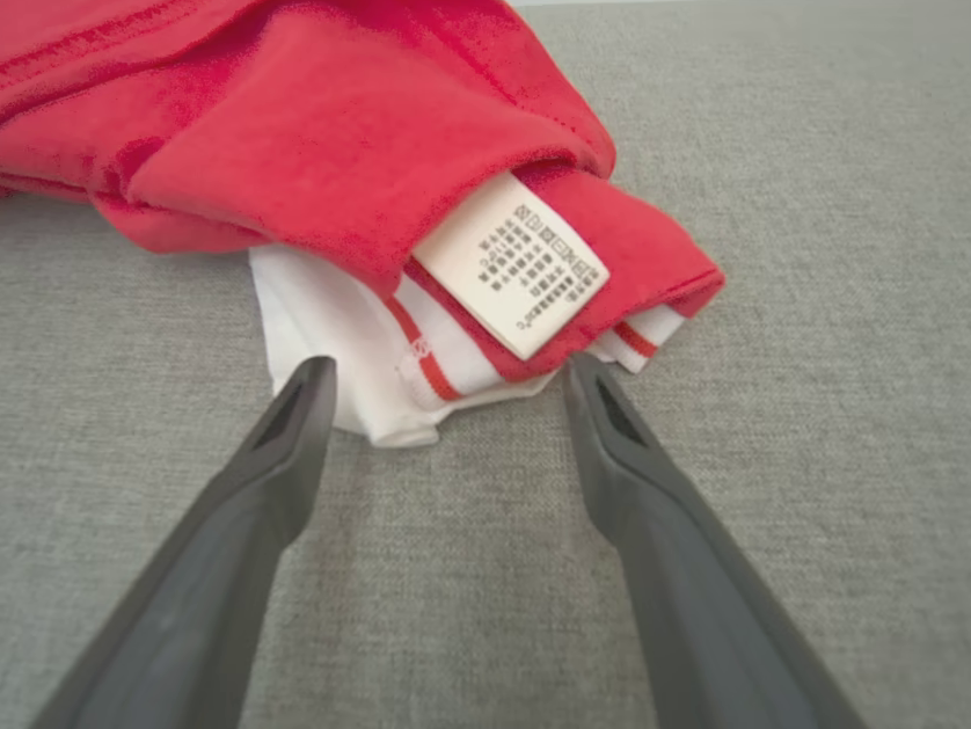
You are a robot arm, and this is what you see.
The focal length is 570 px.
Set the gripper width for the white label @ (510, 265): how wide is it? Just about 3.0 cm.
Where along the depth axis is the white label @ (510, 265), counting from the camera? Its depth is about 11.0 cm.
